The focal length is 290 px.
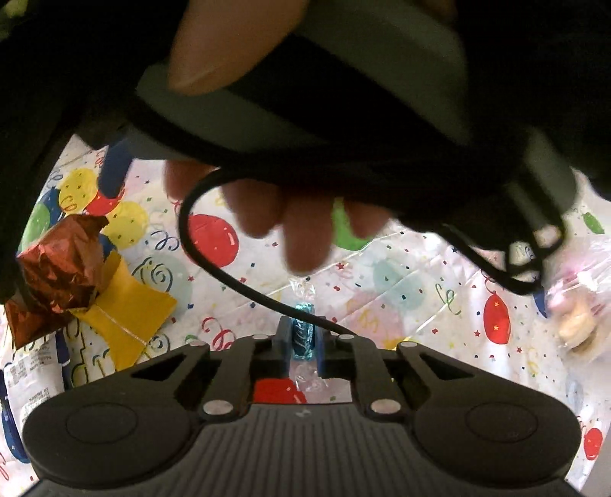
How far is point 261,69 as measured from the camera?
0.146ft

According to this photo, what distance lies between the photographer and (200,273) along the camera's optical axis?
0.177m

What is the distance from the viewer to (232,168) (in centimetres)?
6.2

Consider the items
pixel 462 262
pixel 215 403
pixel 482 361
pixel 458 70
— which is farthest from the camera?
pixel 462 262

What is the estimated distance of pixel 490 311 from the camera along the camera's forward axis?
193 millimetres

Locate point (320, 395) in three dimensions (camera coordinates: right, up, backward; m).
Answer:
(0.011, -0.080, -0.151)

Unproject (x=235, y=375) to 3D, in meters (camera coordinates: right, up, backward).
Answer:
(-0.019, -0.033, -0.073)

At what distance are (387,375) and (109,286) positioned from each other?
0.149 metres

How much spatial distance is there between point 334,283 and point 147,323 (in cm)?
12.1

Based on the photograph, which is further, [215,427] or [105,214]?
[105,214]

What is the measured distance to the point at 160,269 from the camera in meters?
0.173

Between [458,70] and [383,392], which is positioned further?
[383,392]

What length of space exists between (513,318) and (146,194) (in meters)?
0.326

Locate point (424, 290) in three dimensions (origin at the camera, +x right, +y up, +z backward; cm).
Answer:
(9.0, -2.6, -19.6)

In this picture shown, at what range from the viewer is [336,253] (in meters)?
0.204

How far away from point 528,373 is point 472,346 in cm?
7.7

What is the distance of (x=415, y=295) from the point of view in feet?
0.636

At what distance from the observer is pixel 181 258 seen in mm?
180

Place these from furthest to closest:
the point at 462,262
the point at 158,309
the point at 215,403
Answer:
the point at 462,262
the point at 158,309
the point at 215,403

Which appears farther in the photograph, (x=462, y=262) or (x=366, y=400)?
(x=462, y=262)

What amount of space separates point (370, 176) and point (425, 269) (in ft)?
0.559

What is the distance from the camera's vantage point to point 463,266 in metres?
0.210

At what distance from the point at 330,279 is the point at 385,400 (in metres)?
0.132
